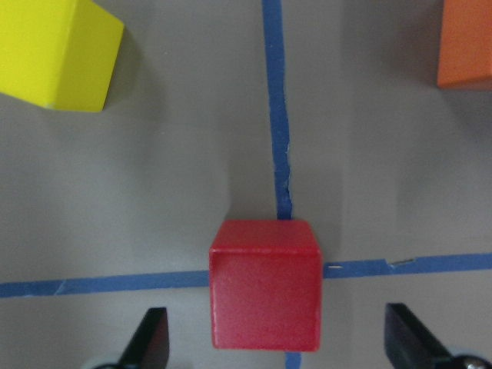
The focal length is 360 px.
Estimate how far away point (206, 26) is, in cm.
18.6
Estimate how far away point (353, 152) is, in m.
0.192
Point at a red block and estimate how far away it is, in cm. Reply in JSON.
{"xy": [265, 261], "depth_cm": 15.6}
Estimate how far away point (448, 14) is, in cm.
17.2
